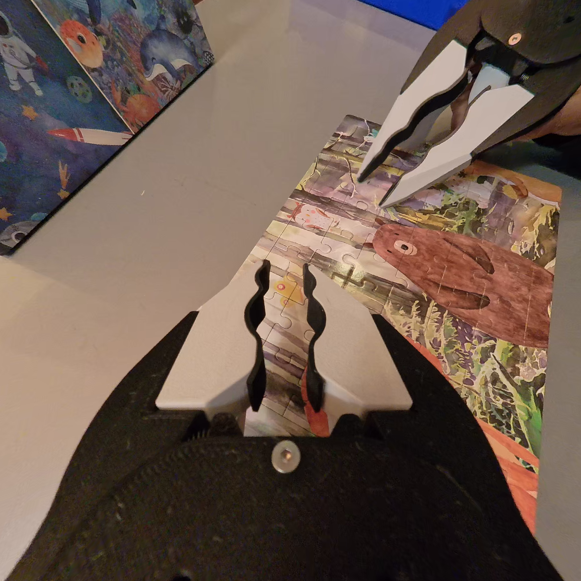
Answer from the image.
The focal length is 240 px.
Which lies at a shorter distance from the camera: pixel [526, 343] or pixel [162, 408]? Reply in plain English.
Of pixel [526, 343] and pixel [162, 408], the camera is closer to pixel [162, 408].
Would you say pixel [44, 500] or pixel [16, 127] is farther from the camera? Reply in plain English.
For pixel [44, 500] versus pixel [16, 127], the deeper object is pixel [16, 127].
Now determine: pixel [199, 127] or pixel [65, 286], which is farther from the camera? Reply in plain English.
Measured from the camera, the farther of pixel [199, 127] and pixel [65, 286] is pixel [199, 127].
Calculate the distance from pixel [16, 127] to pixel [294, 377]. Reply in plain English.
A straight line from pixel [16, 127] to pixel [294, 377] would be 256 mm long.
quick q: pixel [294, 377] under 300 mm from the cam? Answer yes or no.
Yes
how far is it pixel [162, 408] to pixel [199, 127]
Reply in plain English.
Pixel [162, 408] and pixel [199, 127] sit about 275 mm from each other.
